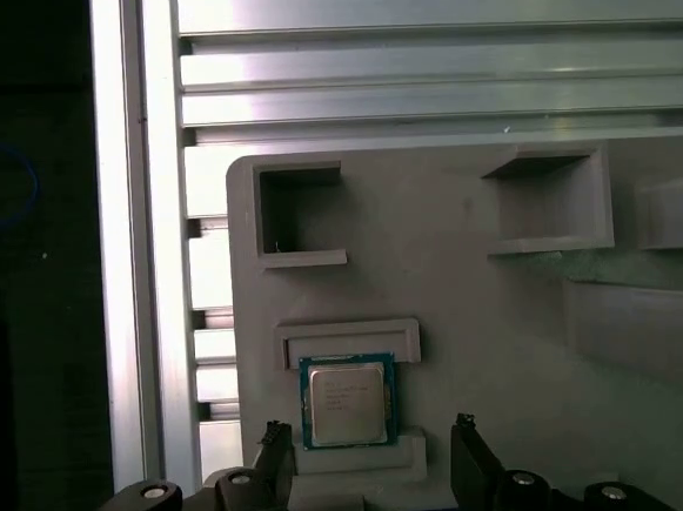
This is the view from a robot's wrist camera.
Query: the depth at pixel (366, 499), in metres? Roughly is fine. Just the number.
Result: 0.20
Query: Locate the cpu and estimate the distance from the camera (metres). Don't guess: give "absent" if it isn't shown.
Result: (346, 401), 0.18 metres
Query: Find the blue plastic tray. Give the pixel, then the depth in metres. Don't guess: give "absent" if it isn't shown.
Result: absent
